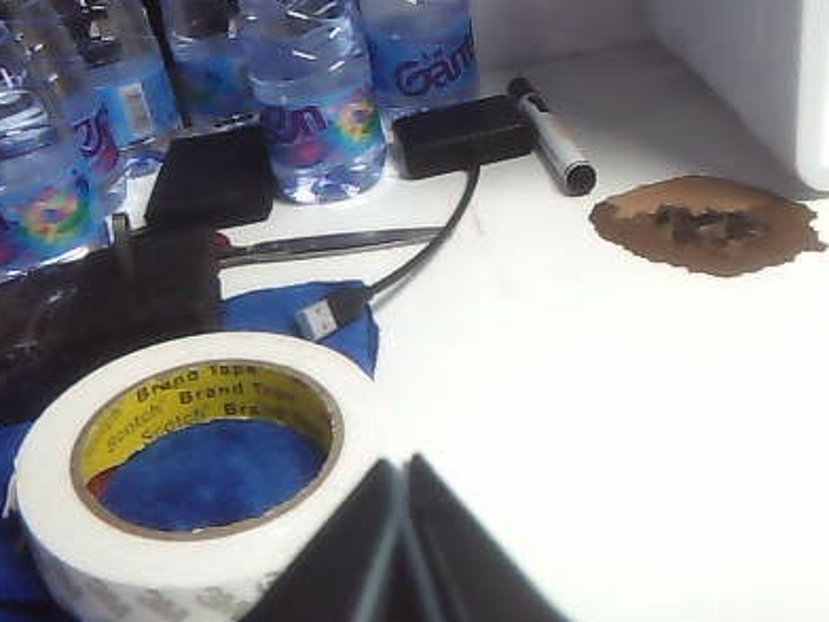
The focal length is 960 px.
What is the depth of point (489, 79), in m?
0.649
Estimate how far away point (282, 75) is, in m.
0.506
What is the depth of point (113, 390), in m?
0.331
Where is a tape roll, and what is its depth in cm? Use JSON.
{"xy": [151, 587], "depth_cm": 25.3}
